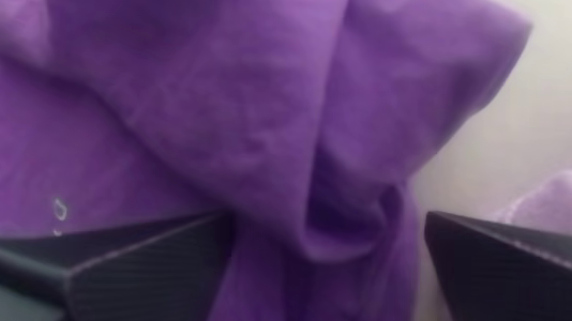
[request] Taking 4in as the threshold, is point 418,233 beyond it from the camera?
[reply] yes
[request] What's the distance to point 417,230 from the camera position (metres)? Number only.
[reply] 0.127
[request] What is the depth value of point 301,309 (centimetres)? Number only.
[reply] 12.9
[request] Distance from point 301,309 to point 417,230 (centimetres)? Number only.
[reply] 5.2
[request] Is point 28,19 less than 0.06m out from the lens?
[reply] no
